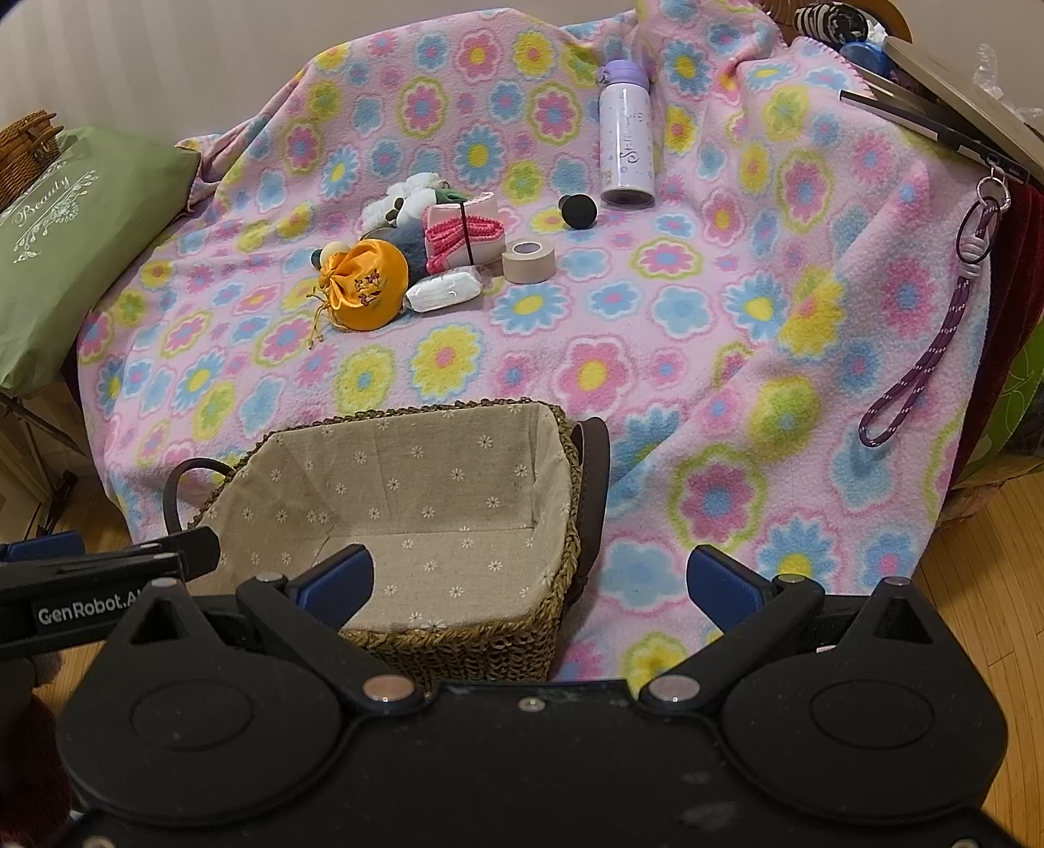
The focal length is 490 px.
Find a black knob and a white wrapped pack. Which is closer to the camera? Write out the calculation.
Black knob: pixel (579, 210), depth ≈ 48.3 cm
White wrapped pack: pixel (445, 291), depth ≈ 38.5 cm
Compare the depths: 38.5 < 48.3
Answer: white wrapped pack
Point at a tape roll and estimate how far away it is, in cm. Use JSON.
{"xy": [528, 260], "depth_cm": 40.5}
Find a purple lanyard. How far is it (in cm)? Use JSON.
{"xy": [931, 357], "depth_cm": 20.2}
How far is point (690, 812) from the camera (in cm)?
3.6
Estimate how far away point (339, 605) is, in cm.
10.3
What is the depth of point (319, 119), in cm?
50.0
